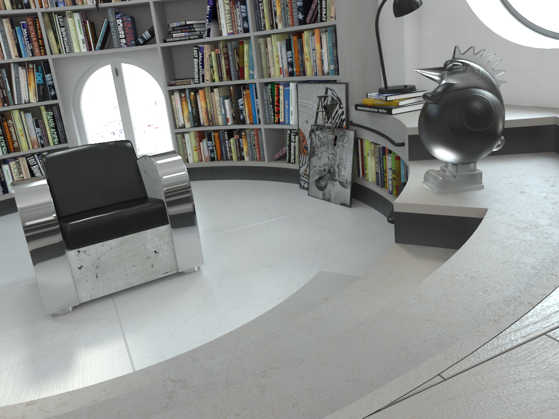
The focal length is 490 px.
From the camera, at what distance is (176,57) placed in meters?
4.61

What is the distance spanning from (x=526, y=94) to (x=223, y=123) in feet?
8.41

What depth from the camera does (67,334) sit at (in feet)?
7.35

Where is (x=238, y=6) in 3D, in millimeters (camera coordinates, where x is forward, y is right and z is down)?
(4027, -340, -1697)

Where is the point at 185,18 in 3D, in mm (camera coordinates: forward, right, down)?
(4479, -874, -1779)

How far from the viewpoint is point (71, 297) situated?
240 cm

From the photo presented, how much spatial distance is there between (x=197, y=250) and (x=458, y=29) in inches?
81.8

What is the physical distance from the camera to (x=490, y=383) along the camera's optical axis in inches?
25.9

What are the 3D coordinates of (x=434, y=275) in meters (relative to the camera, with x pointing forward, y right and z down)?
(1.31, 0.42, 0.18)

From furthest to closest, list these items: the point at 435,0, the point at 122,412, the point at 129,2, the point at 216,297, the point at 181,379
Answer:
the point at 129,2
the point at 435,0
the point at 216,297
the point at 181,379
the point at 122,412

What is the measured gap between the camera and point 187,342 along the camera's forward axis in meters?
2.07

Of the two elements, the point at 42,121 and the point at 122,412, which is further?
the point at 42,121

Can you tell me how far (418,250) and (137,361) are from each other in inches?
47.3

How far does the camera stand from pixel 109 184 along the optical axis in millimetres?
2810

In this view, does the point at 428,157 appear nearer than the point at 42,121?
Yes

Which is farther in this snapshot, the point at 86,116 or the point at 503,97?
the point at 86,116

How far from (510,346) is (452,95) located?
131cm

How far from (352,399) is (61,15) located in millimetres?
4351

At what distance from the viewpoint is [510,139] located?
238 centimetres

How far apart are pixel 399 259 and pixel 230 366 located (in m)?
0.80

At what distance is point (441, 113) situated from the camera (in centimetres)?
183

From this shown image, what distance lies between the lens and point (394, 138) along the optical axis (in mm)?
2837

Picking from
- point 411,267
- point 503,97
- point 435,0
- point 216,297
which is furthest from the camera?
point 435,0
